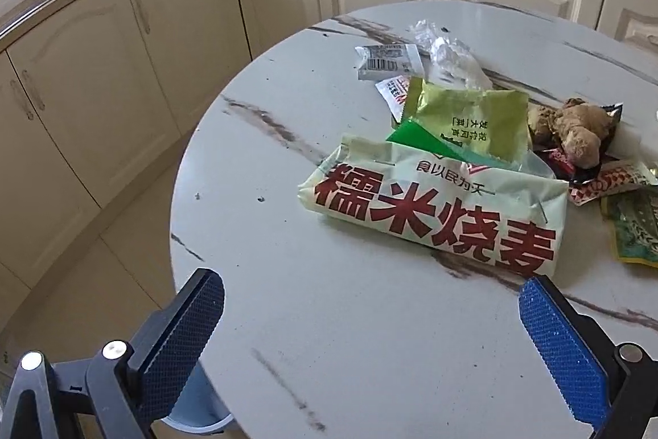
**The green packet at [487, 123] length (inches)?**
about 3.2 in

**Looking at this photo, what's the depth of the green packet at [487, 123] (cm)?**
about 21.6 cm

